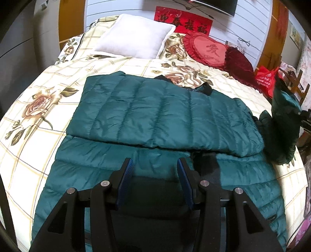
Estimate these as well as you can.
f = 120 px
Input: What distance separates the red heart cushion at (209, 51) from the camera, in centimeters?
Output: Maybe 72.9 centimeters.
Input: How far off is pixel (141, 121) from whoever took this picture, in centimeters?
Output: Estimated at 17.2 centimeters.
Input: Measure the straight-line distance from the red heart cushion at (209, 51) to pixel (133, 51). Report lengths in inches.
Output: It's about 24.1 inches.
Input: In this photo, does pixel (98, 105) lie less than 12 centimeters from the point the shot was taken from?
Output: Nope.
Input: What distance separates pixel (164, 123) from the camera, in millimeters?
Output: 172 millimeters or so.
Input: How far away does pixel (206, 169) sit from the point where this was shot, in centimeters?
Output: Around 15.3 centimeters.
